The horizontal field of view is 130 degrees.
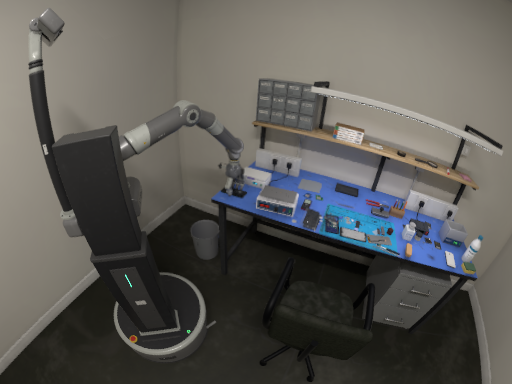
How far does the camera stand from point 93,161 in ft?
1.653

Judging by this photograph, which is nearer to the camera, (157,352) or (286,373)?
(157,352)

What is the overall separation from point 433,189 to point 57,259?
281.1cm

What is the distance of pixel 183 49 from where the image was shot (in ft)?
5.362

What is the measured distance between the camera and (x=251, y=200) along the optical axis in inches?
52.11

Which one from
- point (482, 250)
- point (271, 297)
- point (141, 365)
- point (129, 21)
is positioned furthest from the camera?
point (482, 250)

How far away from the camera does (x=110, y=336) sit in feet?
3.626

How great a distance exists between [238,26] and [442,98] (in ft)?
5.054

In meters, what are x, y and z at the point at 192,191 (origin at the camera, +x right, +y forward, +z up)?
(-0.692, 2.388, 0.005)

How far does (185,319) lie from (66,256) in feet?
3.348

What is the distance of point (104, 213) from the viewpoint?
0.592 meters

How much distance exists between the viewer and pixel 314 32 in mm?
1209

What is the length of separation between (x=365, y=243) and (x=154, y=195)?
183.4 centimetres

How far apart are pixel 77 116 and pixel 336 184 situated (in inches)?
71.98

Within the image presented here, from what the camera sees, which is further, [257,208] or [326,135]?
[326,135]

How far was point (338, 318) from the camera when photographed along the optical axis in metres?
0.979

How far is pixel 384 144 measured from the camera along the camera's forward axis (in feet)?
4.510

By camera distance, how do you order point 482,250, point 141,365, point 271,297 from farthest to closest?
1. point 482,250
2. point 141,365
3. point 271,297

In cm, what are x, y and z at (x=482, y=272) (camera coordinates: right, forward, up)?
(227.1, 132.6, -80.7)

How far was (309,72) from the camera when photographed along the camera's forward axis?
1.366 metres

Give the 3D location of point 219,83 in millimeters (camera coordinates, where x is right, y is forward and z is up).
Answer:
(-297, 1673, 884)

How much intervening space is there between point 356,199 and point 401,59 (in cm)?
100.2

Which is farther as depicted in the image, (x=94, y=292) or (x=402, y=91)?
(x=94, y=292)
